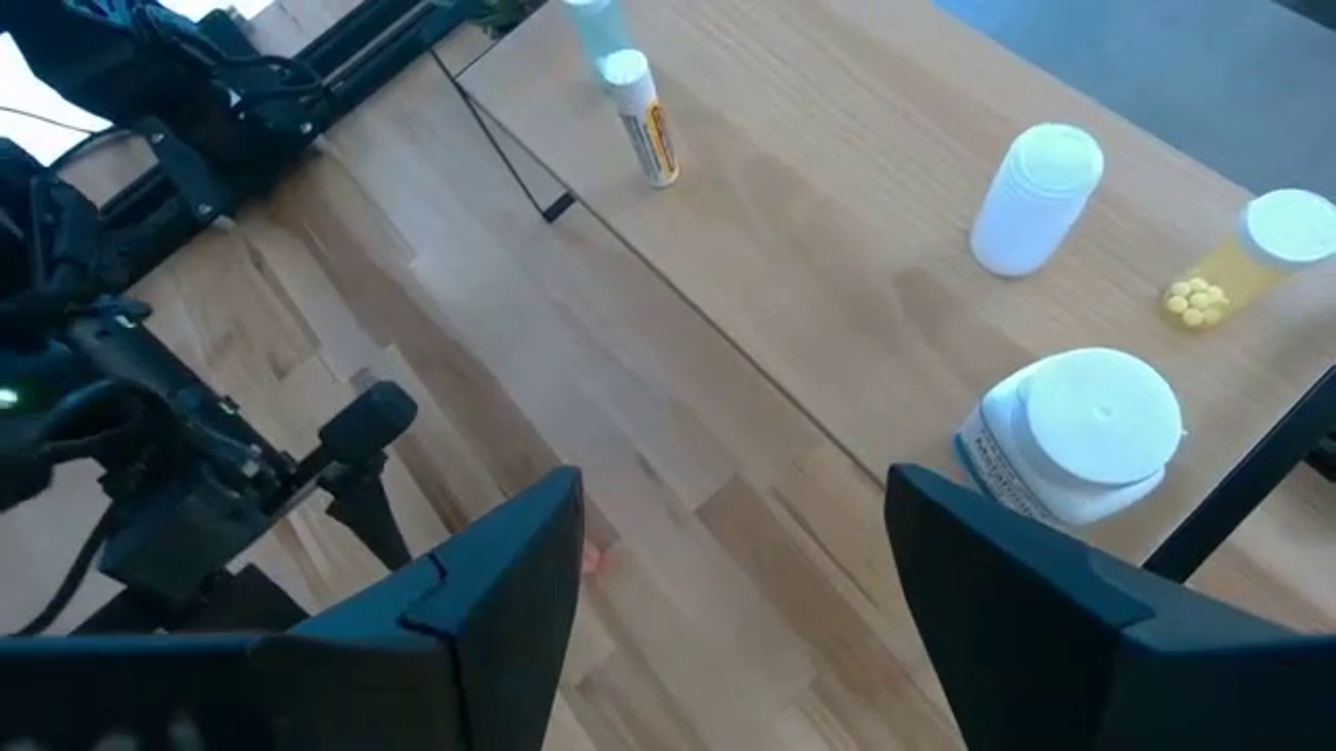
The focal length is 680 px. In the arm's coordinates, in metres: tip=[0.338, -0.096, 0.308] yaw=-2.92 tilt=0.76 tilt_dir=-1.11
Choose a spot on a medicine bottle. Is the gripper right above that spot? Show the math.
Medicine bottle: pixel (1278, 243)
Spot straight below the gripper: (815, 601)
Gap right in the picture ≈ 0.158 m
Gap up in the picture ≈ 0.096 m
Picture right, in the arm's axes = (cos(yaw), sin(yaw)) = (cos(-2.92), sin(-2.92)) = (-0.976, -0.220)
Picture up, in the arm's axes = (-sin(yaw), cos(yaw)) = (0.220, -0.976)
Move = gap right · picture right + gap up · picture up = 0.158 · (-0.976, -0.220) + 0.096 · (0.220, -0.976) = (-0.133, -0.128) m
Goal = tip + move = (0.338, -0.096) + (-0.133, -0.128) = (0.205, -0.224) m
Distance to move = √((-0.133)² + (-0.128)²) = 0.185 m
Lined up (within 0.02 m)? 0.185 ≥ 0.02, so no
